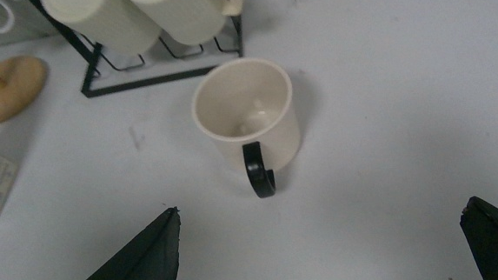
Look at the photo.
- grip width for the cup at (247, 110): 4.6 inches
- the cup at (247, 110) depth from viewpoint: 15.9 inches
